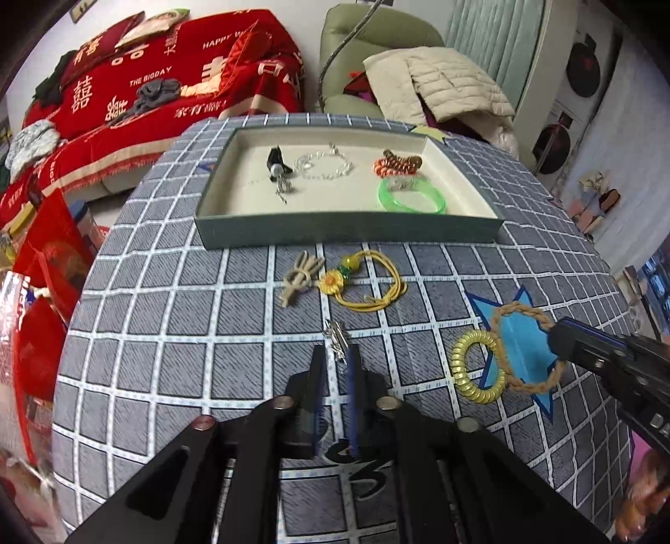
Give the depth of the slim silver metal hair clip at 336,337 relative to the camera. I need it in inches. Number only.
6.6
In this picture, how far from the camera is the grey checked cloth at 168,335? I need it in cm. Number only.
15.2
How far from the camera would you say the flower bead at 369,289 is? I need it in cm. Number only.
19.5
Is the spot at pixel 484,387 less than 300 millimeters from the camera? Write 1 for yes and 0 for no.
1
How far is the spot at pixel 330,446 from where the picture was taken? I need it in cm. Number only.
12.7
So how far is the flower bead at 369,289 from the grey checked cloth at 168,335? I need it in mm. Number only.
153
